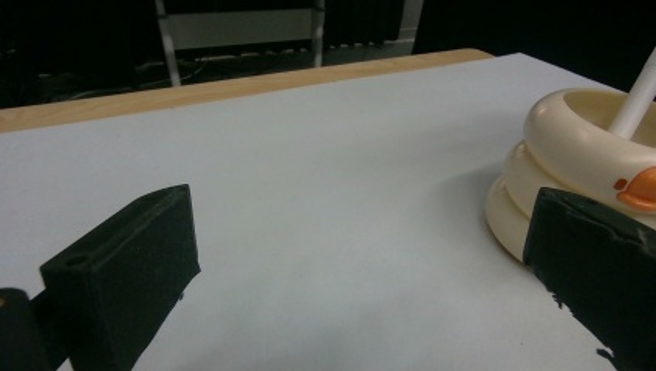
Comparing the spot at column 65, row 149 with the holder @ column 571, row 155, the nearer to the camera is the holder @ column 571, row 155.
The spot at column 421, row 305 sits 196 millimeters from the camera.
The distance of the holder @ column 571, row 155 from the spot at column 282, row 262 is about 174 millimeters.
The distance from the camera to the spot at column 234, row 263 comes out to 208 millimeters.
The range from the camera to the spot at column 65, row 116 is 355 millimeters.
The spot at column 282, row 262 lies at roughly 212 millimeters from the camera.
